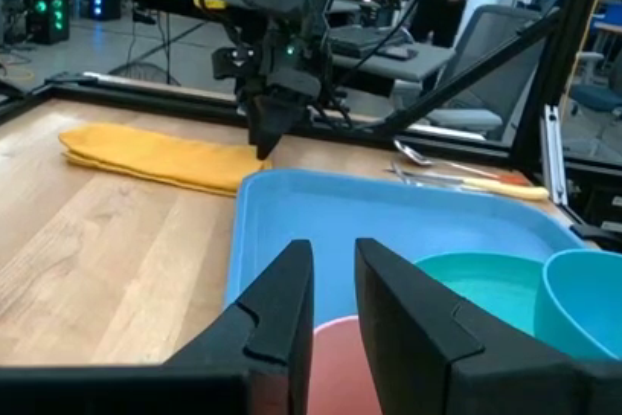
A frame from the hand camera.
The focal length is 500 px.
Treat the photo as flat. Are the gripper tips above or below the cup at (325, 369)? above
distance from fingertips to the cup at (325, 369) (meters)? 0.108 m
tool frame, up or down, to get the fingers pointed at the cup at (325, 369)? down
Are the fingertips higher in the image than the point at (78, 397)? yes
